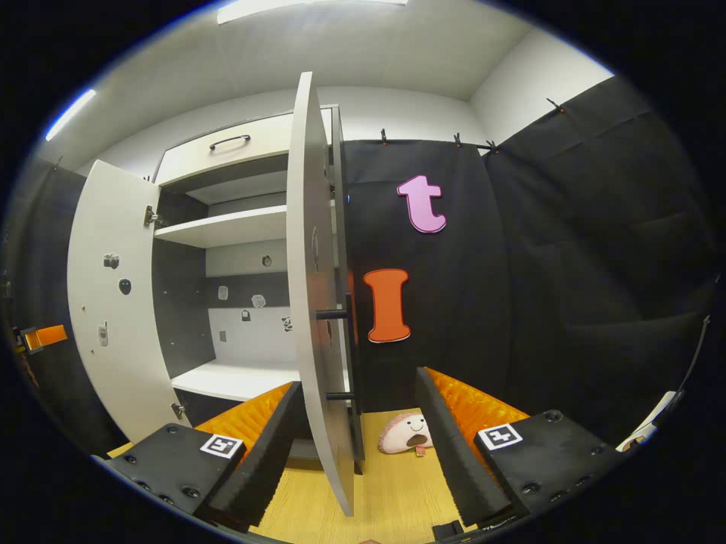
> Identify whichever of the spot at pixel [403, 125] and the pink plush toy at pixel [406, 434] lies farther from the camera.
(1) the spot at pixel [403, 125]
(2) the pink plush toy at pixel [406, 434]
1
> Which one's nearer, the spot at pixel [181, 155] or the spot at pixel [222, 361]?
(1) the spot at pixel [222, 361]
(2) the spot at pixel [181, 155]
2
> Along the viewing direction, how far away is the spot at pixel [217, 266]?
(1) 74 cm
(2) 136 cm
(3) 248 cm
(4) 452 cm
1
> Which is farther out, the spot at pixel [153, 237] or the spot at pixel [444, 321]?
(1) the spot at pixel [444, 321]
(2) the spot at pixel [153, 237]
1
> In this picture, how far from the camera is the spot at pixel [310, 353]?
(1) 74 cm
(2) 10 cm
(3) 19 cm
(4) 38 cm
3
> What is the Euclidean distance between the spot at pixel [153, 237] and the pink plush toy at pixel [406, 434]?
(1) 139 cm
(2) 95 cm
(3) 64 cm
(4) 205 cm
2
